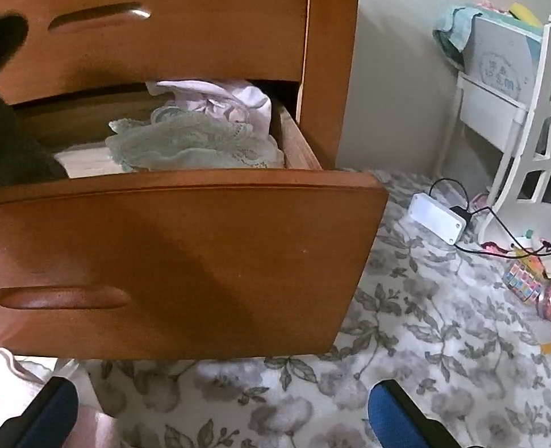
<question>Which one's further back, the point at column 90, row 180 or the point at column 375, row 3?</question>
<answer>the point at column 375, row 3</answer>
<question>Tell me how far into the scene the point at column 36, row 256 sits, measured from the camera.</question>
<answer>about 16.1 centimetres</answer>
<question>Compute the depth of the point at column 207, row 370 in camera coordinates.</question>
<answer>about 35.6 centimetres</answer>
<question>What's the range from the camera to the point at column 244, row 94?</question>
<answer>about 32.9 centimetres</answer>
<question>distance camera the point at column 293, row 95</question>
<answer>about 36.1 centimetres</answer>
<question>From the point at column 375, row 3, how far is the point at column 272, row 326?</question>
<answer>about 68.4 centimetres</answer>
